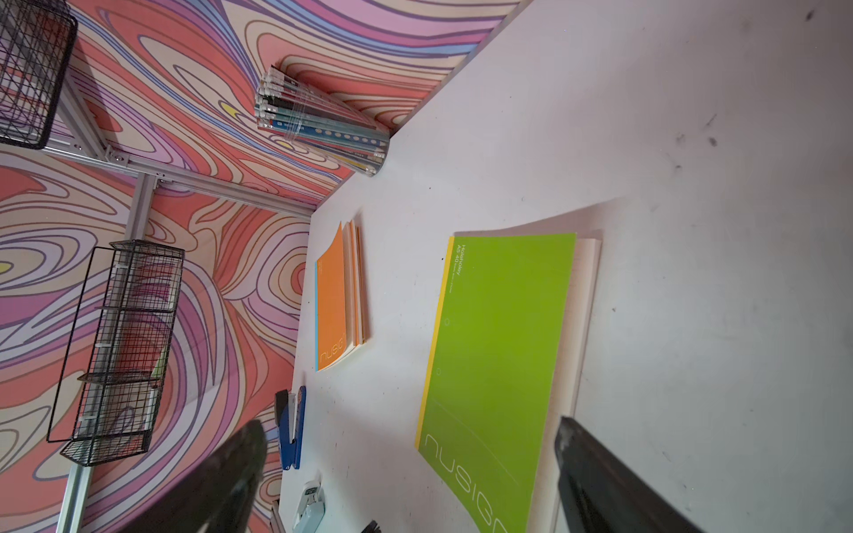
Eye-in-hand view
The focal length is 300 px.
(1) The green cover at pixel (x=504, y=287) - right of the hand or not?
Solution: yes
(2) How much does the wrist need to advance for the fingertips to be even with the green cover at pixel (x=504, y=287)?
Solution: 15.7cm
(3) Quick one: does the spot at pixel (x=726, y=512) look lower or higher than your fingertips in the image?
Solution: lower
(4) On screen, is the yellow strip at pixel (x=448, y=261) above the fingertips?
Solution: yes
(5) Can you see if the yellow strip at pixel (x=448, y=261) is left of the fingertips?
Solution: no
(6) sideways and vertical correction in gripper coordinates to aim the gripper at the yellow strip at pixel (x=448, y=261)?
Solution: 3.4cm right / 5.1cm down
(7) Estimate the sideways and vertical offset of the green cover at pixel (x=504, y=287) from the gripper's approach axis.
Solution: 7.5cm right / 4.0cm down
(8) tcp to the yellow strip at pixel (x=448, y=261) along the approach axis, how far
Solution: 22.7cm
